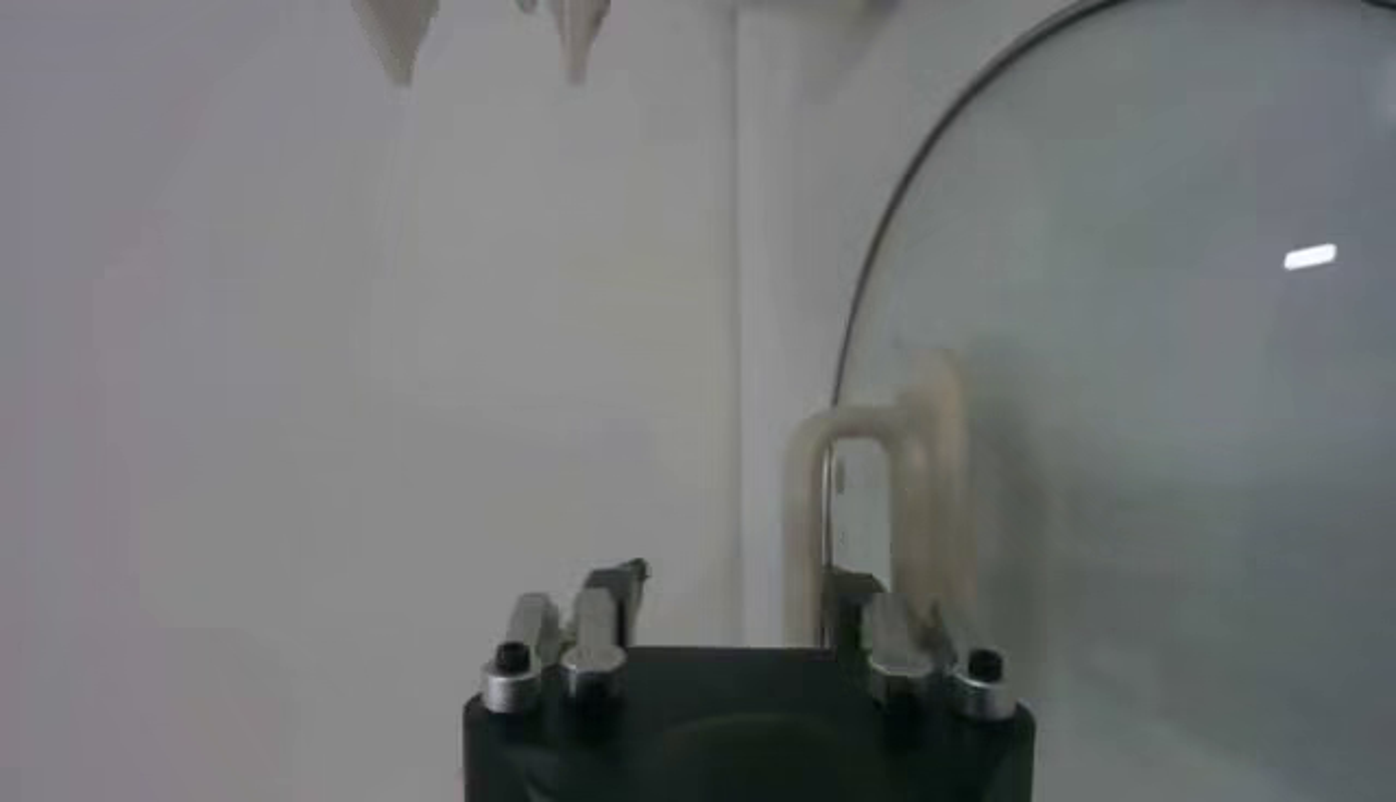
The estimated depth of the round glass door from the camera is 16.0 cm.
